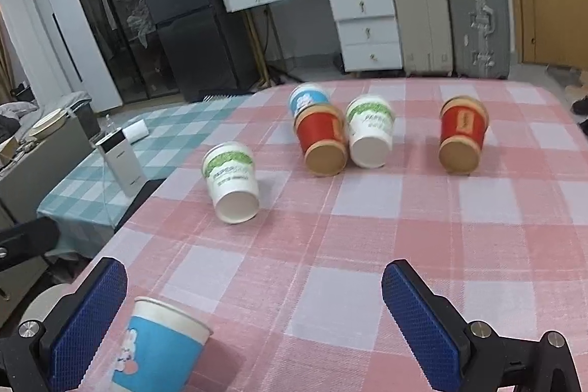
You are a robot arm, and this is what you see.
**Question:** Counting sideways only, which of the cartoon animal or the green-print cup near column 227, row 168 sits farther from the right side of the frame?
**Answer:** the cartoon animal

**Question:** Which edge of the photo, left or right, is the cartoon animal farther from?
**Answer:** right

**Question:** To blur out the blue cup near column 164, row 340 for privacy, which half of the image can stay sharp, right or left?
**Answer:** right

